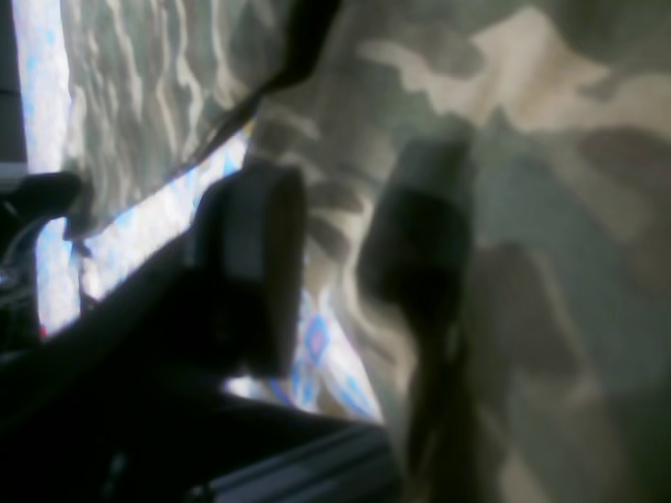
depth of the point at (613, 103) 3.2 inches
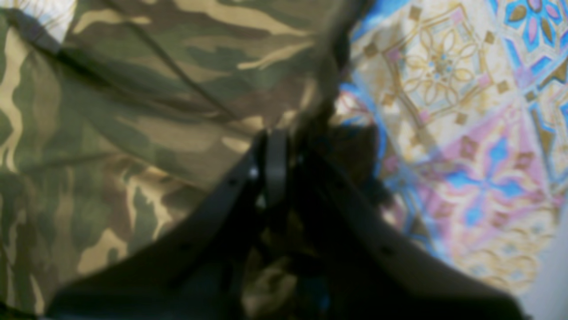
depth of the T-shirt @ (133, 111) 5.5 inches
